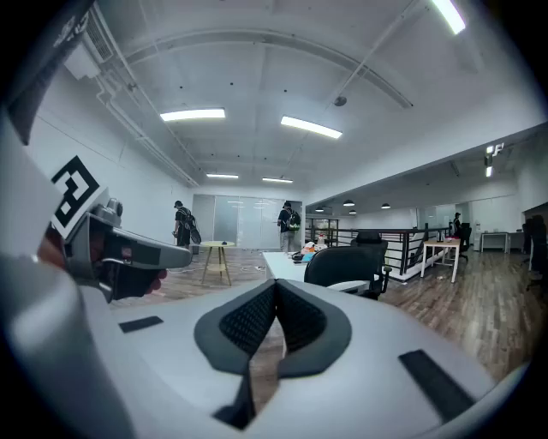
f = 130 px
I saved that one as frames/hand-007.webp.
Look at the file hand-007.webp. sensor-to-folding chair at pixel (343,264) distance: 0.6 metres
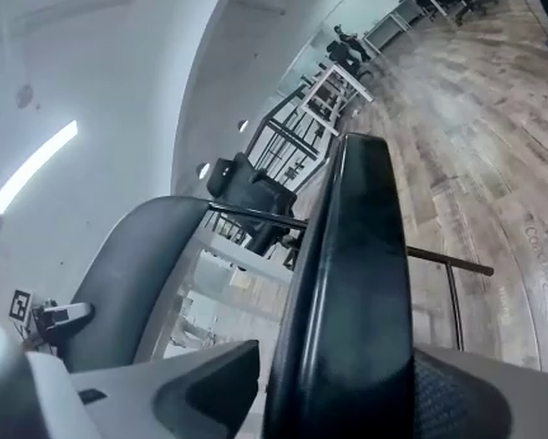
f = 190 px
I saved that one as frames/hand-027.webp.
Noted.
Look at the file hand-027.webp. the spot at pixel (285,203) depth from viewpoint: 1.2 metres
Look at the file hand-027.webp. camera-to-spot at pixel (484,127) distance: 0.5 metres
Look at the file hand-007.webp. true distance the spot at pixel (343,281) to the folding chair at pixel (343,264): 0.1 metres
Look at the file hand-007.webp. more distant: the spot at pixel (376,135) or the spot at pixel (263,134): The spot at pixel (263,134)
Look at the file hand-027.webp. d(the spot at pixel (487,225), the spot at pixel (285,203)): 1.0 metres
